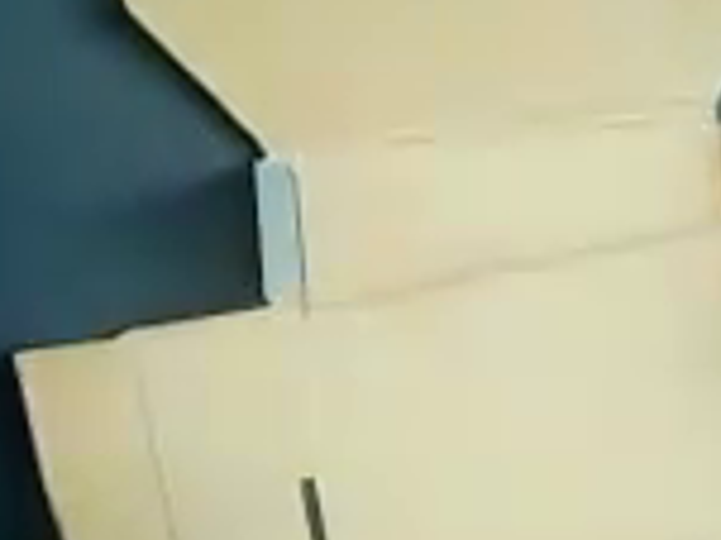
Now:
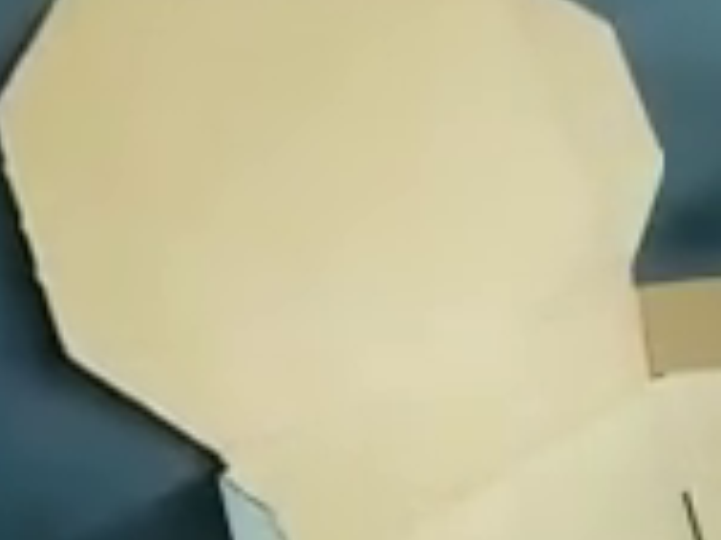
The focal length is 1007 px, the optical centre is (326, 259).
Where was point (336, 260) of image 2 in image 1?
[409, 10]
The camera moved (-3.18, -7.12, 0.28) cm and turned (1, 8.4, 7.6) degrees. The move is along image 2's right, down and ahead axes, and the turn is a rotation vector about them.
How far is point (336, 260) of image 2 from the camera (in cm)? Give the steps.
In image 1: (409, 10)
Lens distortion: small
With the camera's turn undone = (409, 10) rotated by (-1, -8.4, -7.6) degrees = (229, 29)
Shift in y = 29 − 260 = -231 px
Pixels from centre = 29 − 259 = -230 px
Depth = (focal length × move down − pixels from centre × move ahead) ÷ shift = (1007 × (-7.12) − (-230) × 0.28) ÷ (-231) = (-7169.84 − (-64.4)) ÷ (-231) = -7105.44 ÷ (-231) = 30.8 cm
